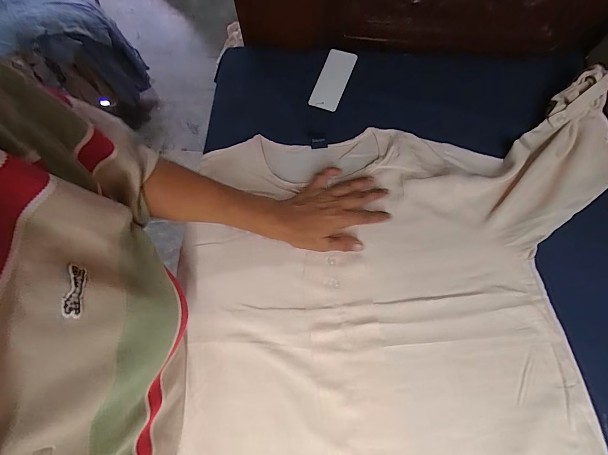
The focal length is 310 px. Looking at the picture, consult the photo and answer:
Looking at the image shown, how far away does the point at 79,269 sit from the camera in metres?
0.197

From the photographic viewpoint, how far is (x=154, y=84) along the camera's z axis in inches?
67.39

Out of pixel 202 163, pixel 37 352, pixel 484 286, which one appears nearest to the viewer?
pixel 37 352

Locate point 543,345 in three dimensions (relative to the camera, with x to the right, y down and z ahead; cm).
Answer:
(28.8, 14.2, 37.8)

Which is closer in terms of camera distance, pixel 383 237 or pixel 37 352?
pixel 37 352

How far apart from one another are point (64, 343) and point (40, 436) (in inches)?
1.77

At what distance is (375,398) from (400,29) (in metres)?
0.566

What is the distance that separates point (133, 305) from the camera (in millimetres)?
237

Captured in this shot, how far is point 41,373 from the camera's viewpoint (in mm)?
165

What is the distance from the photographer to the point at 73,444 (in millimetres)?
179

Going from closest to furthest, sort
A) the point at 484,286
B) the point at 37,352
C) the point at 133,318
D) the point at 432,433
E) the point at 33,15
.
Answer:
the point at 37,352
the point at 133,318
the point at 432,433
the point at 484,286
the point at 33,15

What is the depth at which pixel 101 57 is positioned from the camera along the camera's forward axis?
130.5 centimetres

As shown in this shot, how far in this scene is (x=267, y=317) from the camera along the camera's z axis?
0.398m

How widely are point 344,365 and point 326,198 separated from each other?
0.673 feet

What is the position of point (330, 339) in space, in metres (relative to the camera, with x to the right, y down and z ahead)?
(0.033, 0.137, 0.385)

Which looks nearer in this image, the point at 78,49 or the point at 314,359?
the point at 314,359

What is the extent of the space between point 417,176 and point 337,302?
21.2cm

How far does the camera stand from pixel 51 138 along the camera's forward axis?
206 millimetres

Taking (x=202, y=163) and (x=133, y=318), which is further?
(x=202, y=163)

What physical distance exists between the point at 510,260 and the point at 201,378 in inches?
16.43

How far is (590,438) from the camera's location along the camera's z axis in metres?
0.344

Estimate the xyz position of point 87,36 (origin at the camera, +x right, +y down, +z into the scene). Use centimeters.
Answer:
(-82.6, -72.9, 120.1)

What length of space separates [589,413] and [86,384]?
1.608 ft
